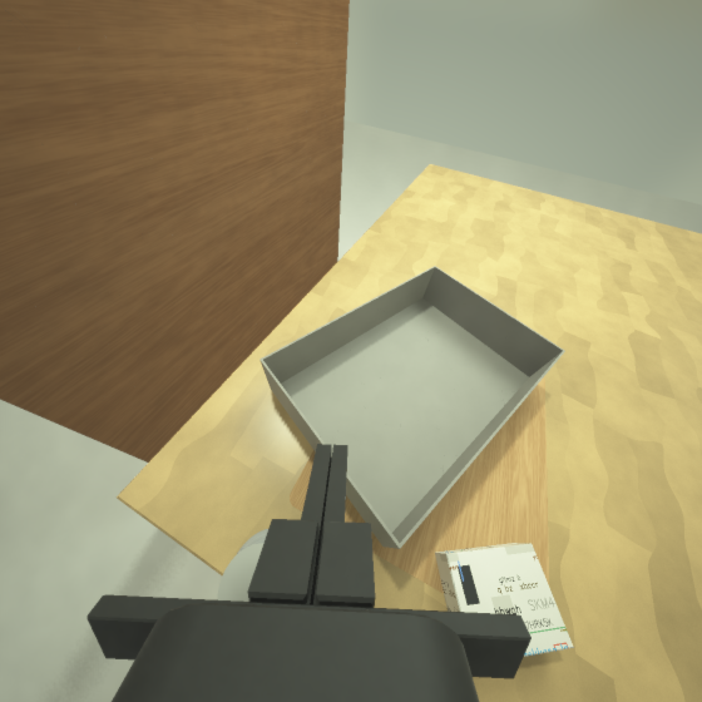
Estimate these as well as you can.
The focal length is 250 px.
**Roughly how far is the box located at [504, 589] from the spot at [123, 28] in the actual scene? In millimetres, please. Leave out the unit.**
730

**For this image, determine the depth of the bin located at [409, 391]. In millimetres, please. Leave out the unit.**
304

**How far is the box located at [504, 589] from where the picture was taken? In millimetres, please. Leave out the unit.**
185

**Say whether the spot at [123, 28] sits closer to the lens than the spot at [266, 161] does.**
Yes

